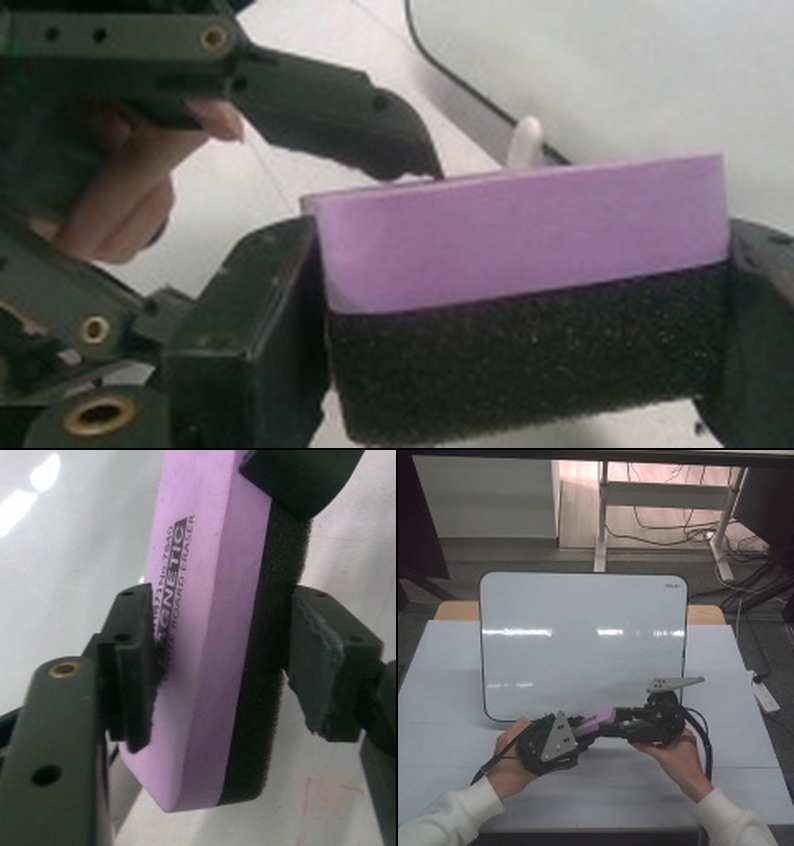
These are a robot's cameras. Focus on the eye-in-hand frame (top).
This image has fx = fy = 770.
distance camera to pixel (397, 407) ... 3 in
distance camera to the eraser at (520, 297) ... 3 in
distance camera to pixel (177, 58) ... 6 in
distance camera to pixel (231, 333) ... 3 in
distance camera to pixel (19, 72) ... 6 in
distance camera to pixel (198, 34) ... 6 in
